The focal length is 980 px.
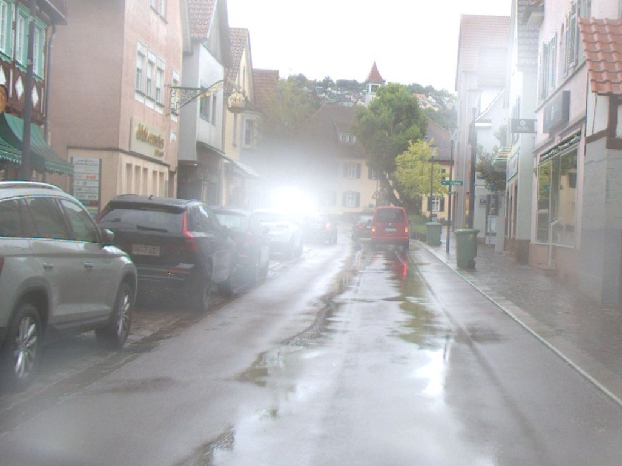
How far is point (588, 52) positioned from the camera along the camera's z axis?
17.8 m

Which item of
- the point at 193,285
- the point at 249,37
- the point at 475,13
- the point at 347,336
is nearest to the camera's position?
the point at 347,336

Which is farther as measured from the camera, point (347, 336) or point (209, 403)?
point (347, 336)

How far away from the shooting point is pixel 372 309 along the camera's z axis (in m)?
15.7

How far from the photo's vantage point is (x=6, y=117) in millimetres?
22193

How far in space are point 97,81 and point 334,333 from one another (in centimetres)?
1877

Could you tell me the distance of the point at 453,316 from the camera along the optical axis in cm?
1482

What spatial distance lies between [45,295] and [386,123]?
62.6 metres

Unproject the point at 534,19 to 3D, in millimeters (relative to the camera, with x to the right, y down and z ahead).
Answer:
(6713, -6147, 28877)

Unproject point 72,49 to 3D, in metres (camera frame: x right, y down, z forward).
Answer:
(-6.92, -5.13, 29.38)

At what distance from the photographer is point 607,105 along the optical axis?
17.2 meters

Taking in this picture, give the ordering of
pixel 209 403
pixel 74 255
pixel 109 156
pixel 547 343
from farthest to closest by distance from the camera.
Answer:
pixel 109 156, pixel 547 343, pixel 74 255, pixel 209 403

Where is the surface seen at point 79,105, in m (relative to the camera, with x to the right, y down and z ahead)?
(-6.73, -3.57, 29.42)

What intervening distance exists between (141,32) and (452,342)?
72.6 ft

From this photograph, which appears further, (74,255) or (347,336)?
(347,336)

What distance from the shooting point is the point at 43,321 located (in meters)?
8.45

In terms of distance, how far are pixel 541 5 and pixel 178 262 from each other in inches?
691

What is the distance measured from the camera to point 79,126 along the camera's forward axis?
29.5m

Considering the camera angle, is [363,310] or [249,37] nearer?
[363,310]

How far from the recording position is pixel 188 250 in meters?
14.8

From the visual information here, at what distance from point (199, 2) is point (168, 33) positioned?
233 inches

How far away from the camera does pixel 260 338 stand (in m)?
12.0

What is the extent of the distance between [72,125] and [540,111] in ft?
45.5
